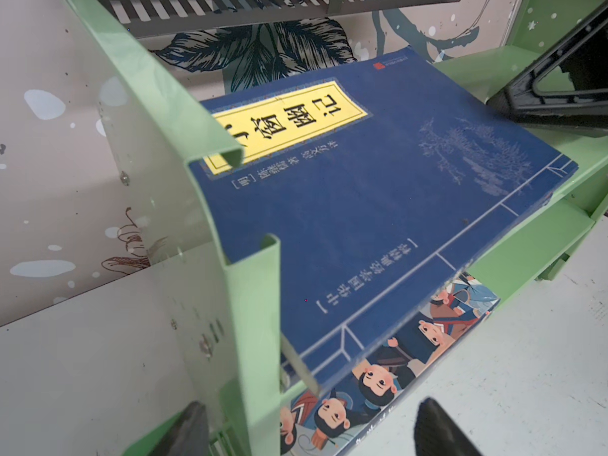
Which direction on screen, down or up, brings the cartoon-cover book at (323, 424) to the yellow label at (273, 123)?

Up

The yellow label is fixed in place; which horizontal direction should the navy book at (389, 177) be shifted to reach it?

Left

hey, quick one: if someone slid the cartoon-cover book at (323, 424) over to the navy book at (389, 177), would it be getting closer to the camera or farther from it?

Closer

